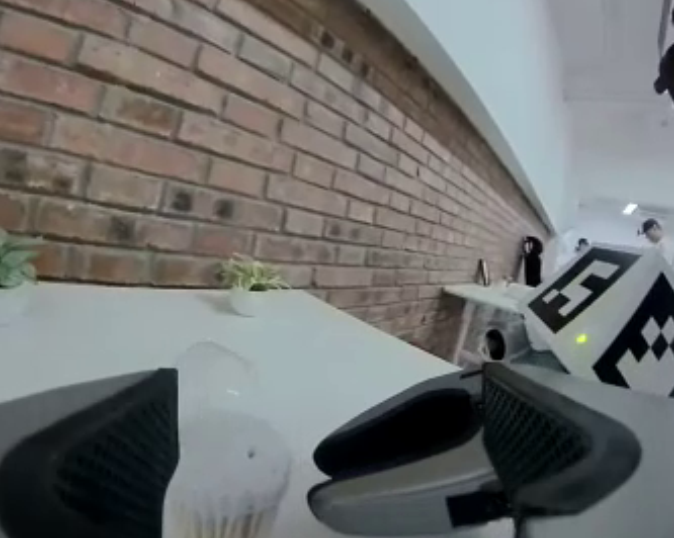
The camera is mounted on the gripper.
Q1. What is the depth value of the point at (600, 81)?
A1. 2.082 metres.

Q2. depth of the point at (359, 482)
A2. 0.110 metres.

Q3. does the point at (527, 108) sit closer to the lens than the point at (422, 213) does
(yes/no)
A3. No.

Q4. Depth of the point at (598, 130) from the viewer?
A4. 2.515 metres.

Q5. Can you tell how far the point at (177, 221) is from the camera?
A5. 0.454 metres.

Q6. What's the camera depth reading for the point at (148, 112)?
A6. 0.370 metres.

